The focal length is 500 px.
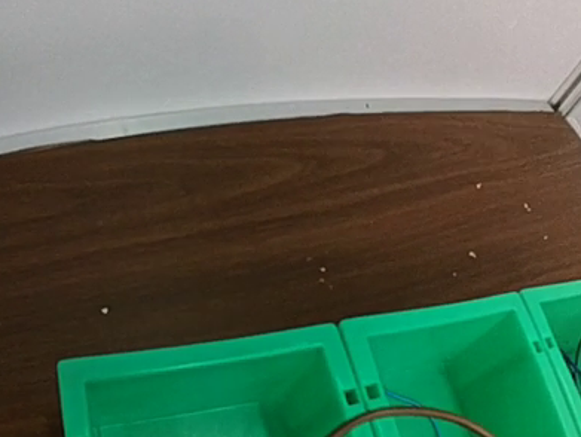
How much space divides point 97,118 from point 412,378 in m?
0.300

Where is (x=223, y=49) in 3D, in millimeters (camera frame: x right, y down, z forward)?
(-51, -132, 373)

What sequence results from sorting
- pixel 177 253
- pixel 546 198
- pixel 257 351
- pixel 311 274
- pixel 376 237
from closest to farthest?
pixel 257 351, pixel 177 253, pixel 311 274, pixel 376 237, pixel 546 198

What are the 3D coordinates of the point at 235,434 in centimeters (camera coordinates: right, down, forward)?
(-2.9, 11.4, 24.6)

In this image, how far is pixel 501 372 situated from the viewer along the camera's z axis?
10.40 inches

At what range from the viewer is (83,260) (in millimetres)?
284

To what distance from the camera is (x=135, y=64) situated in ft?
1.143

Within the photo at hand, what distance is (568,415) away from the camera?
0.737 ft

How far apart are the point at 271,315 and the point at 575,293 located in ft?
0.644

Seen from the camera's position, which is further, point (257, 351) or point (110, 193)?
point (110, 193)

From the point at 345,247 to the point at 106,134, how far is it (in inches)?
7.59

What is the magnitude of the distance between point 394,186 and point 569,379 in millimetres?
215

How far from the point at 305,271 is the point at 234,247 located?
4.9cm

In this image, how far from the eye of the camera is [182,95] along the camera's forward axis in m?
0.394

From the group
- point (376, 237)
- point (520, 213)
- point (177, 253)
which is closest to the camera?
point (177, 253)

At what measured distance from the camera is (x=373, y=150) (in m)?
0.426

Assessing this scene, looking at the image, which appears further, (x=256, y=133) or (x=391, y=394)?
(x=256, y=133)

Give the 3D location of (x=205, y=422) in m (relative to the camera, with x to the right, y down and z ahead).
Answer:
(-0.045, 0.107, 0.245)

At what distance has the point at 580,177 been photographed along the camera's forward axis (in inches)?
20.83

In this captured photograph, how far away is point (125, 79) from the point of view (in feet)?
1.164

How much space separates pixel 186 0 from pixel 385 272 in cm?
23.7

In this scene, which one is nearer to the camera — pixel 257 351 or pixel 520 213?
pixel 257 351

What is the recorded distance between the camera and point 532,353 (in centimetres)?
24.4
